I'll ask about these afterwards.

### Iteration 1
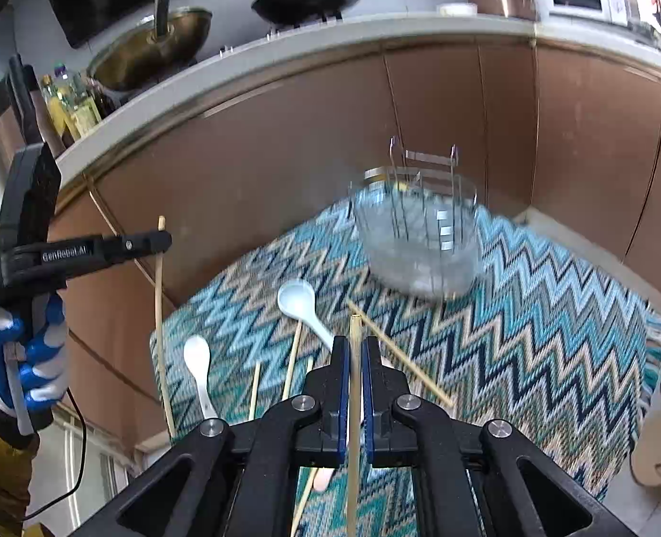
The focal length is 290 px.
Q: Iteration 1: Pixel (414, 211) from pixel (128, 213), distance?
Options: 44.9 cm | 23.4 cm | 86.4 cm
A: 44.9 cm

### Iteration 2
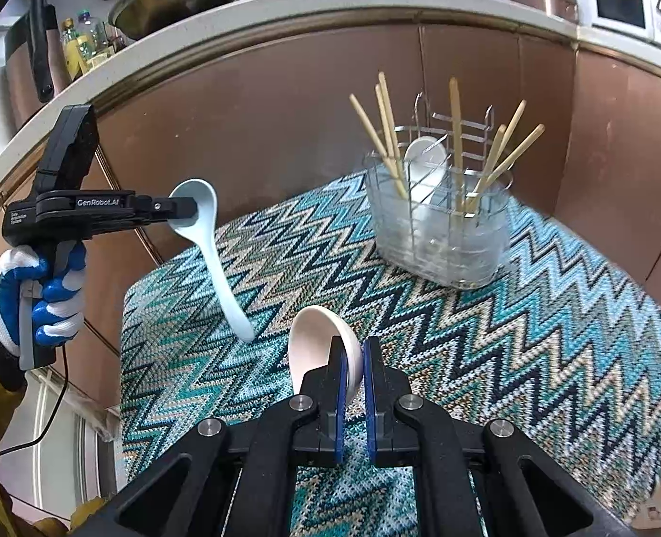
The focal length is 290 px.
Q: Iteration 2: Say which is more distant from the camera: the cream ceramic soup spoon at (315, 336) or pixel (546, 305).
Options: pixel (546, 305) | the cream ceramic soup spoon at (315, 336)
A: pixel (546, 305)
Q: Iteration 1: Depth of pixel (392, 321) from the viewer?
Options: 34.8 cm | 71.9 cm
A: 34.8 cm
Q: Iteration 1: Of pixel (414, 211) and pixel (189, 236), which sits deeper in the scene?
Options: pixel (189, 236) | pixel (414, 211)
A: pixel (189, 236)
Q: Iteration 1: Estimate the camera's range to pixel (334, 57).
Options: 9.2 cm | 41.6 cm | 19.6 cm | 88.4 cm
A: 41.6 cm
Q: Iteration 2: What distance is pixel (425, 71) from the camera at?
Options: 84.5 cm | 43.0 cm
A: 43.0 cm
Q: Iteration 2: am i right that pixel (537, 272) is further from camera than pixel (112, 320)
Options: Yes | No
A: No
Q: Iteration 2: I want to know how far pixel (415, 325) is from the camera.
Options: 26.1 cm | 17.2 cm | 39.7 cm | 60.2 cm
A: 26.1 cm
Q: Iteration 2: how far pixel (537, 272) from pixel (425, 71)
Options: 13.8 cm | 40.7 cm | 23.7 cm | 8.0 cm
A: 40.7 cm
